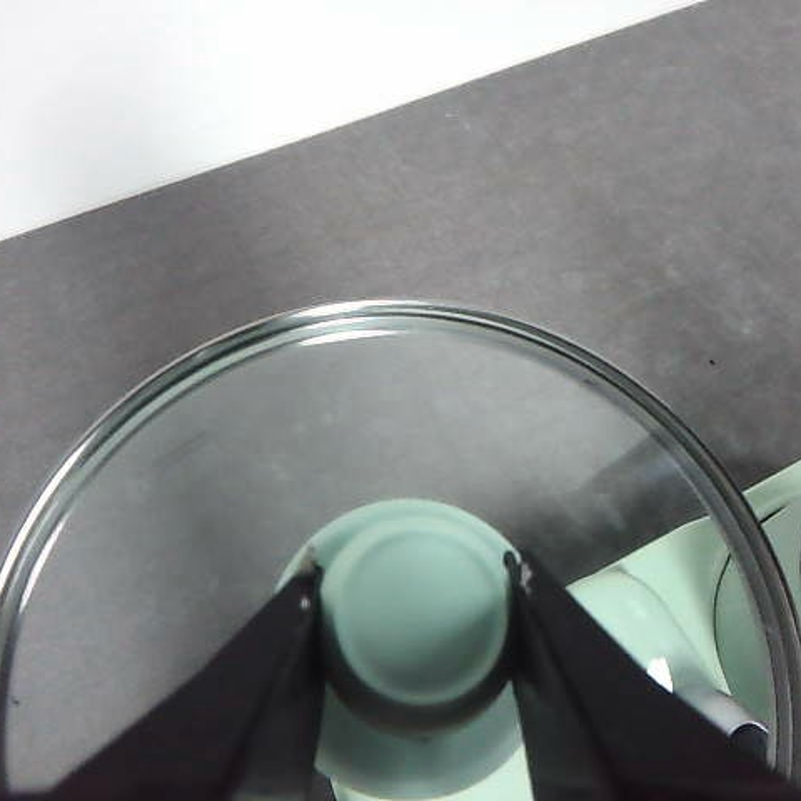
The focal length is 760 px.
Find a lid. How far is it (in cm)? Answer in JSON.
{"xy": [456, 429], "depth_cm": 46.6}
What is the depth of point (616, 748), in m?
0.07
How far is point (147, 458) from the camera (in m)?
0.44
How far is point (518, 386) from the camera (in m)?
0.48
